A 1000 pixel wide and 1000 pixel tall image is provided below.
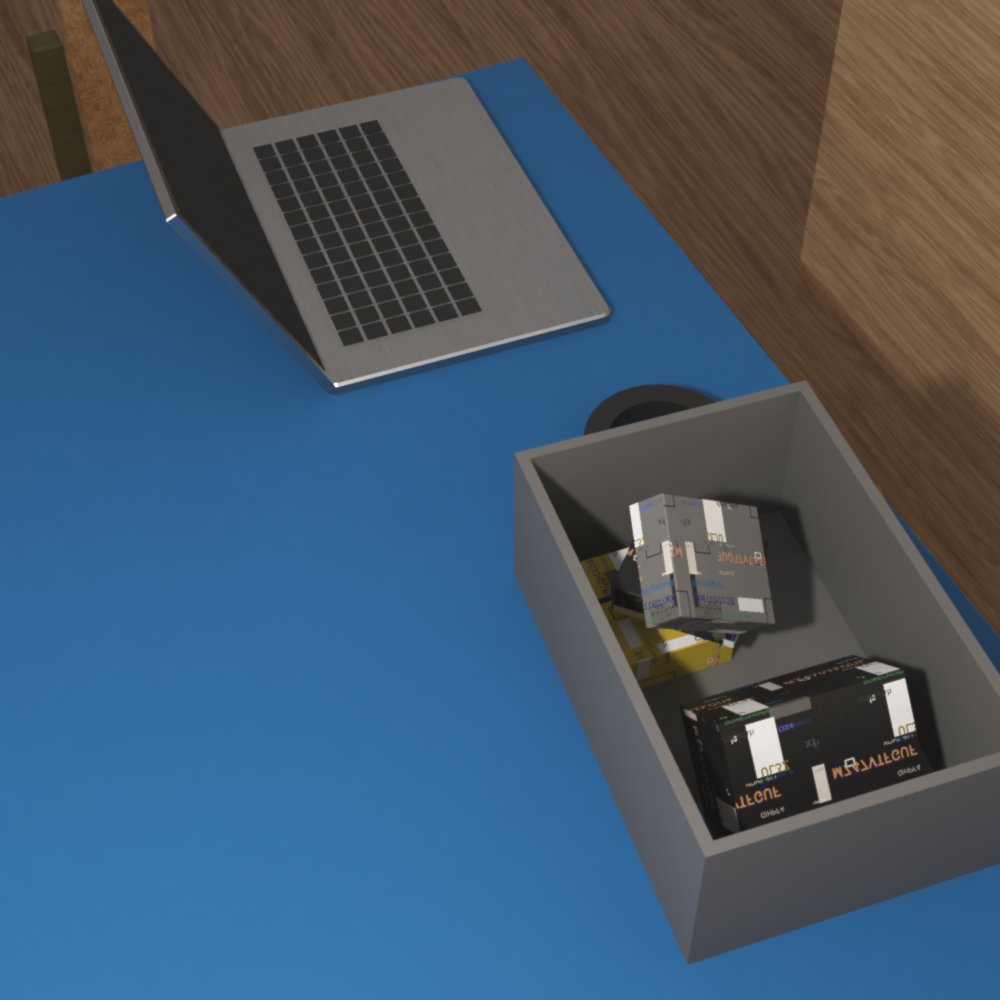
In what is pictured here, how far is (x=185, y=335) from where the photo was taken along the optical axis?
1301 mm

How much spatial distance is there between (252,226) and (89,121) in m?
1.027

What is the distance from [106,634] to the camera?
111.0cm

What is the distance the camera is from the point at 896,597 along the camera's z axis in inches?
40.33

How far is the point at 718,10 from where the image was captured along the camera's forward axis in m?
3.130

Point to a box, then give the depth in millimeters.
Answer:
(801, 741), 953 millimeters

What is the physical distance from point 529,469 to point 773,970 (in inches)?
12.91

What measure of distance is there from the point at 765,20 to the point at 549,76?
43.7 centimetres

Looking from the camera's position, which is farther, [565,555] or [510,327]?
[510,327]

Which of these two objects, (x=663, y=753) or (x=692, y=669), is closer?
(x=663, y=753)

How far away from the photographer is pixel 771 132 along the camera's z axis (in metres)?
2.880

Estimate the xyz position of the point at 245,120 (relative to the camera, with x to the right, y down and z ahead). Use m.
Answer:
(-0.439, -0.654, 2.910)

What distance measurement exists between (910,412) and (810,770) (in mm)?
938

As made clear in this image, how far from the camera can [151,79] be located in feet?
4.221

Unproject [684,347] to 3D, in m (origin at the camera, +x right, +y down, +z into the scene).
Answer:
(0.141, -0.116, 1.289)

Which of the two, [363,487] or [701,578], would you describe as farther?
[363,487]

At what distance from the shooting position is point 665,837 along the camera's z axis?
929mm

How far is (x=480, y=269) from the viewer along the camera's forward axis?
1.333 meters
